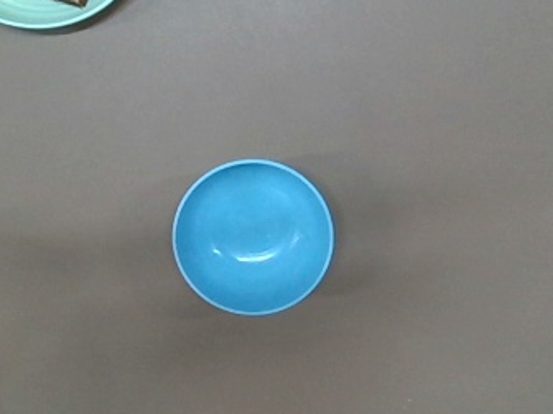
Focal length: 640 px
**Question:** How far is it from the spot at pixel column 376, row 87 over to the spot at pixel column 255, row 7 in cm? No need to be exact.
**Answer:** 13 centimetres.

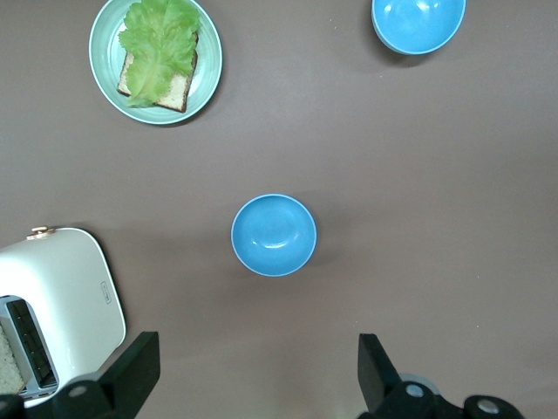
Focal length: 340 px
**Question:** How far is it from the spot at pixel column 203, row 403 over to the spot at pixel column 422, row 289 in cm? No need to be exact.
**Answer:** 47 centimetres.

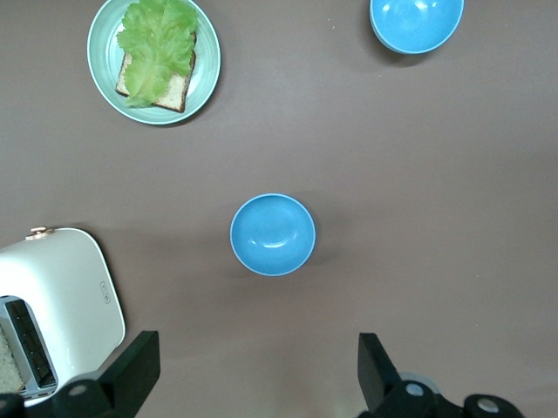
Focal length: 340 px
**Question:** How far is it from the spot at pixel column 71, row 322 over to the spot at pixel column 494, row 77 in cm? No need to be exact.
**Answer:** 74 centimetres.

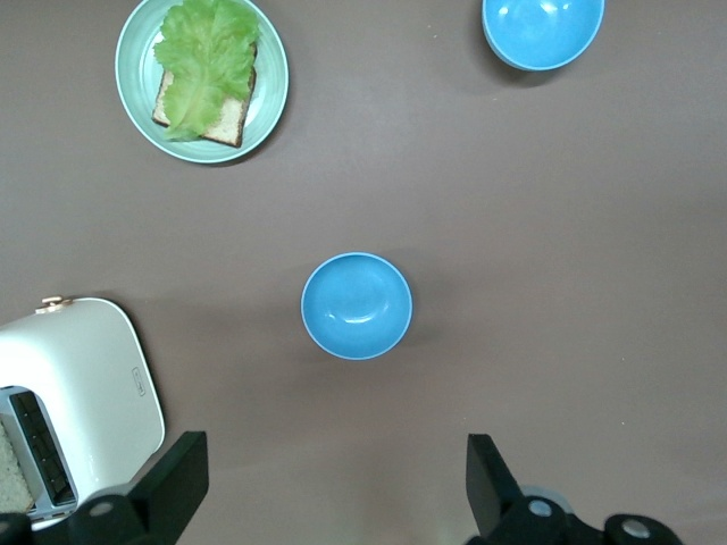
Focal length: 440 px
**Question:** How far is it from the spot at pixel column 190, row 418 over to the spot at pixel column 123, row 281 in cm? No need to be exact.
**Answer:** 21 centimetres.

